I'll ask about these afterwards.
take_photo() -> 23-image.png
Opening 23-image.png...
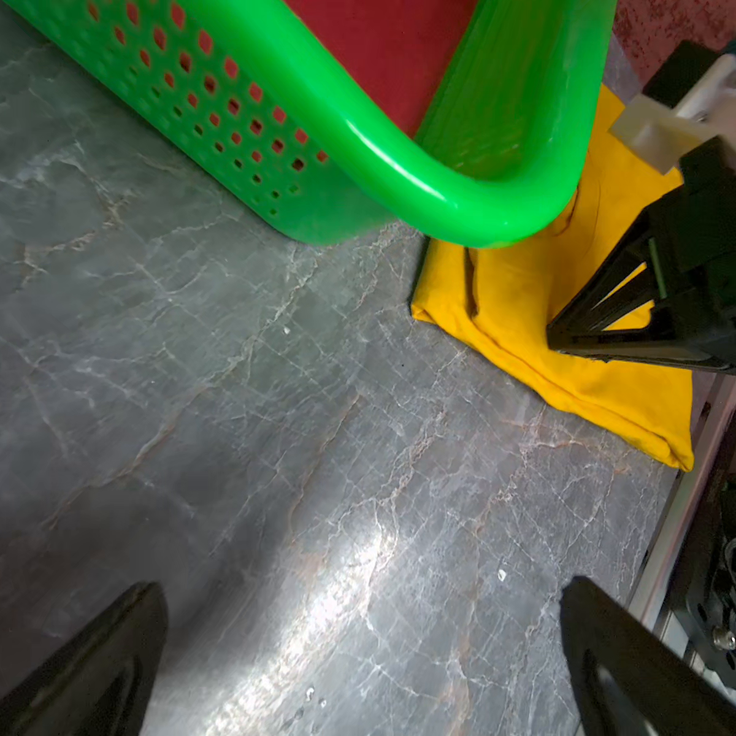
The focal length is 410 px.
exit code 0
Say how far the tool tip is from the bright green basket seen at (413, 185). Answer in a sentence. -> The distance from the fingertips to the bright green basket seen at (413, 185) is 8.9 cm.
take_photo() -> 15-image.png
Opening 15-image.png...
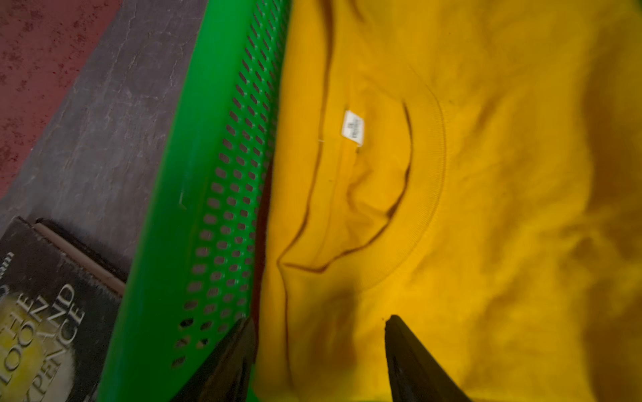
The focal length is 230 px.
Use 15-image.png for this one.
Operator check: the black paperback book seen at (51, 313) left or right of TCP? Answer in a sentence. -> Aligning the TCP with the black paperback book seen at (51, 313) requires a shift to the left.
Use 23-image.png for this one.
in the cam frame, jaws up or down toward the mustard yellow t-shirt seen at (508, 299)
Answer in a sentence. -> For pointing at the mustard yellow t-shirt seen at (508, 299), the required shift in the wrist image is up.
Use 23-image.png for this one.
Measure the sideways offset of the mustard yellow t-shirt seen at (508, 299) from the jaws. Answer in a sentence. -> Laterally, the mustard yellow t-shirt seen at (508, 299) lies away from the gripper tips by 8.2 cm right.
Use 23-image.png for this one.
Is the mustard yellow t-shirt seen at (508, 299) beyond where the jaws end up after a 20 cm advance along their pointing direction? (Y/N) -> N.
